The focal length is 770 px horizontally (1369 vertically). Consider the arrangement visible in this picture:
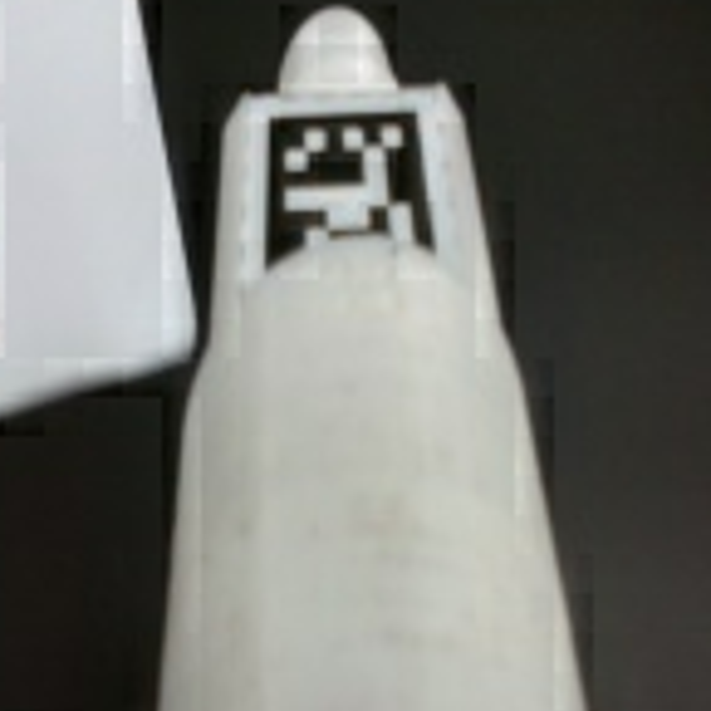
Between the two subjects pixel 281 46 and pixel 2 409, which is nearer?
pixel 2 409

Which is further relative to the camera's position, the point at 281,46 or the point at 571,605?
the point at 281,46

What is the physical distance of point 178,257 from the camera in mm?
204

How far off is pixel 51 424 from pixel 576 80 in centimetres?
16.9

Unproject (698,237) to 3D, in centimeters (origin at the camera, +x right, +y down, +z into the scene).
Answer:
(10.0, -1.9, 23.2)

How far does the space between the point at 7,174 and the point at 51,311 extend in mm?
31

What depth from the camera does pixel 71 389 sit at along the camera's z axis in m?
0.185

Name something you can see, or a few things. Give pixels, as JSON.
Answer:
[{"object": "white cylinder post", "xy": [360, 438]}]

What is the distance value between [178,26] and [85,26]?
0.090 ft

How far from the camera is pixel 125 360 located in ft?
0.622

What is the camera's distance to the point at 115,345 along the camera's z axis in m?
0.191

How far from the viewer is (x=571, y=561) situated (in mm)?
186

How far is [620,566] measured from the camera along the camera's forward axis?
187 mm

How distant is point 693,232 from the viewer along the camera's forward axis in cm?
23.2

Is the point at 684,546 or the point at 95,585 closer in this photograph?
the point at 95,585

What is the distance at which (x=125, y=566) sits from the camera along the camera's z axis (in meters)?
0.170

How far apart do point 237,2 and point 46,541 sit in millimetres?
120

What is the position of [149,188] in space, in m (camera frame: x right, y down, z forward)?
(-0.057, -0.026, 0.212)
